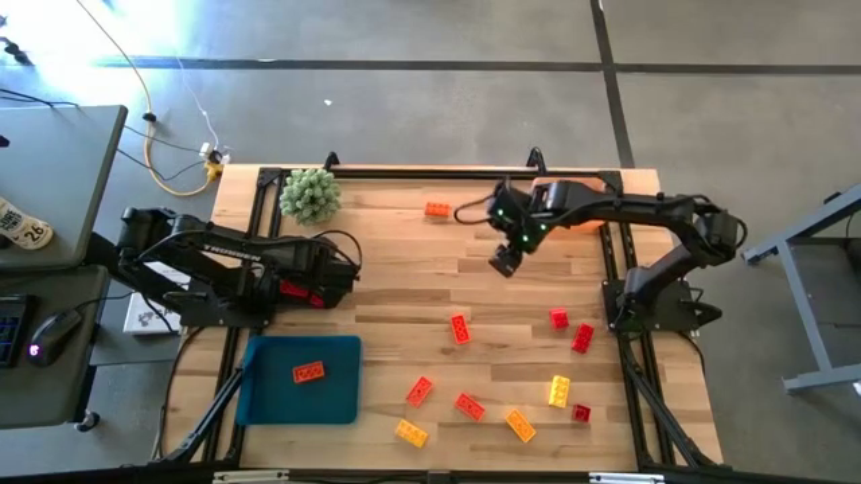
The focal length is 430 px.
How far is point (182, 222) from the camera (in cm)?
68.0
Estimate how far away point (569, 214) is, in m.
0.72
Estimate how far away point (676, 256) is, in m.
0.78
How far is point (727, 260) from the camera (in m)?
0.67
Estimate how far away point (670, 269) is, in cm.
79.0
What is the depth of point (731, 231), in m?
0.67
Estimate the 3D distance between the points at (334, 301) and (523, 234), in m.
0.43
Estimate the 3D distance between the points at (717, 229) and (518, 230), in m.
0.33
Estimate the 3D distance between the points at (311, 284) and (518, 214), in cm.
40.6
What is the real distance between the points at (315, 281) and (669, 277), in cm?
66.8
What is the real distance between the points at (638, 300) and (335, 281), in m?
0.63
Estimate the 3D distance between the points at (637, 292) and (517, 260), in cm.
26.6
